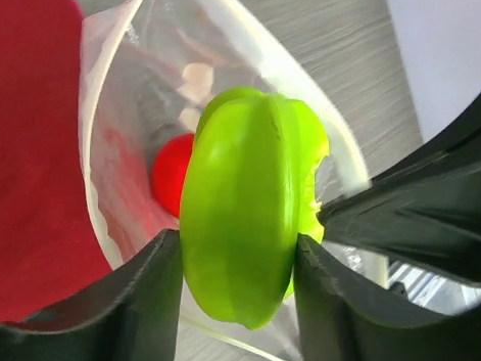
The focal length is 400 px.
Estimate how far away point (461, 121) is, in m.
0.18
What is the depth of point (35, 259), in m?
0.28
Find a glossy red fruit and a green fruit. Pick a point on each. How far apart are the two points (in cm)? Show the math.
Glossy red fruit: pixel (171, 162), depth ≈ 33.0 cm
Green fruit: pixel (261, 144), depth ≈ 12.3 cm
Offset in the image plane ≈ 6.7 cm
Depth offset = 33.0 − 12.3 = 20.7 cm
Total distance = √(offset in the image plane² + depth offset²) = √(6.7² + 20.7²) = 21.8 cm
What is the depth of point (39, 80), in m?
0.28
